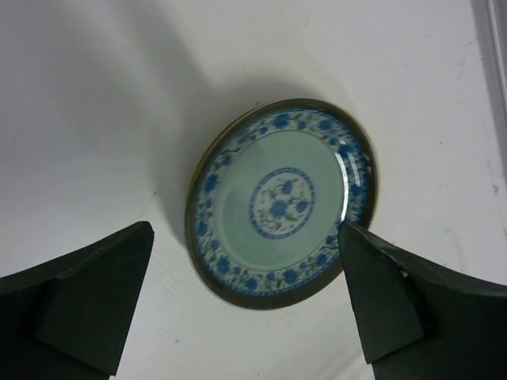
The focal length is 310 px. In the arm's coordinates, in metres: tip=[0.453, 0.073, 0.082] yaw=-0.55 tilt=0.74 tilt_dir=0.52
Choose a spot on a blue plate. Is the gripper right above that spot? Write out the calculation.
Blue plate: at (277, 185)
Where the gripper would land: (213, 198)
Offset right in the picture: about 0.047 m
Offset up in the picture: about 0.003 m
Picture right, in the arm's axes = (cos(yaw), sin(yaw)) = (cos(-0.55), sin(-0.55)) = (0.853, -0.523)
Picture up, in the arm's axes = (-sin(yaw), cos(yaw)) = (0.523, 0.853)
Move = offset right * picture right + offset up * picture up = 0.047 * (0.853, -0.523) + 0.003 * (0.523, 0.853) = (0.042, -0.022) m
Goal = tip + move = (0.453, 0.073) + (0.042, -0.022) = (0.495, 0.051) m
Distance to move = sqrt(0.042^2 + (-0.022)^2) = 0.047 m
Lined up (within 0.02 m)? 0.047 >= 0.02, so no
